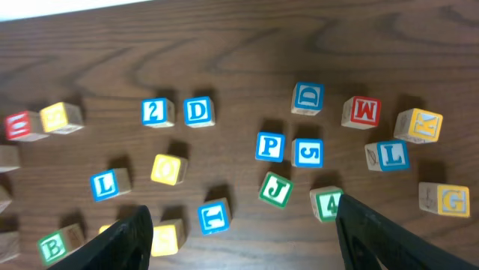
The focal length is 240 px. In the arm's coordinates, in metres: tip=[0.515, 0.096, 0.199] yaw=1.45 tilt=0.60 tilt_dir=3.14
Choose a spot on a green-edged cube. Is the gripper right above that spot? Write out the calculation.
Green-edged cube: at (277, 188)
Spot straight below the gripper: (251, 191)
Offset right in the image ≈ 0.030 m
Offset up in the image ≈ 0.005 m
Image right, in the arm's axes = (cos(yaw), sin(yaw)) = (cos(1.45), sin(1.45)) = (0.121, 0.993)
Image up, in the arm's axes = (-sin(yaw), cos(yaw)) = (-0.993, 0.121)
Move = offset right · image right + offset up · image up = 0.030 · (0.121, 0.993) + 0.005 · (-0.993, 0.121) = (-0.001, 0.030) m
Goal = tip + move = (0.515, 0.096) + (-0.001, 0.030) = (0.514, 0.126) m
Length of the move = √((-0.001)² + 0.030²) = 0.030 m
Lined up (within 0.02 m)? 0.030 ≥ 0.02, so no
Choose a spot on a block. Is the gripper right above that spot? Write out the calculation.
Block: at (418, 122)
Spot straight below the gripper: (251, 191)
Offset right in the image ≈ 0.181 m
Offset up in the image ≈ 0.075 m
Image right, in the arm's axes = (cos(yaw), sin(yaw)) = (cos(1.45), sin(1.45)) = (0.121, 0.993)
Image up, in the arm's axes = (-sin(yaw), cos(yaw)) = (-0.993, 0.121)
Move = offset right · image right + offset up · image up = 0.181 · (0.121, 0.993) + 0.075 · (-0.993, 0.121) = (-0.053, 0.189) m
Goal = tip + move = (0.515, 0.096) + (-0.053, 0.189) = (0.462, 0.285) m
Length of the move = √((-0.053)² + 0.189²) = 0.196 m
Lined up (within 0.02 m)? 0.196 ≥ 0.02, so no
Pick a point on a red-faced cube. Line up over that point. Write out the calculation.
Red-faced cube: at (361, 108)
Spot straight below the gripper: (251, 191)
Offset right in the image ≈ 0.123 m
Offset up in the image ≈ 0.091 m
Image right, in the arm's axes = (cos(yaw), sin(yaw)) = (cos(1.45), sin(1.45)) = (0.121, 0.993)
Image up, in the arm's axes = (-sin(yaw), cos(yaw)) = (-0.993, 0.121)
Move = offset right · image right + offset up · image up = 0.123 · (0.121, 0.993) + 0.091 · (-0.993, 0.121) = (-0.075, 0.133) m
Goal = tip + move = (0.515, 0.096) + (-0.075, 0.133) = (0.440, 0.229) m
Length of the move = √((-0.075)² + 0.133²) = 0.153 m
Lined up before the move (within 0.02 m)? 0.153 ≥ 0.02, so no
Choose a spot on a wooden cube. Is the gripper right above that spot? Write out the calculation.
Wooden cube: at (443, 198)
Spot straight below the gripper: (251, 191)
Offset right in the image ≈ 0.199 m
Offset up in the image ≈ -0.004 m
Image right, in the arm's axes = (cos(yaw), sin(yaw)) = (cos(1.45), sin(1.45)) = (0.121, 0.993)
Image up, in the arm's axes = (-sin(yaw), cos(yaw)) = (-0.993, 0.121)
Move = offset right · image right + offset up · image up = 0.199 · (0.121, 0.993) + (-0.004) · (-0.993, 0.121) = (0.028, 0.197) m
Goal = tip + move = (0.515, 0.096) + (0.028, 0.197) = (0.543, 0.293) m
Length of the move = √(0.028² + 0.197²) = 0.199 m
Lined up (within 0.02 m)? 0.199 ≥ 0.02, so no
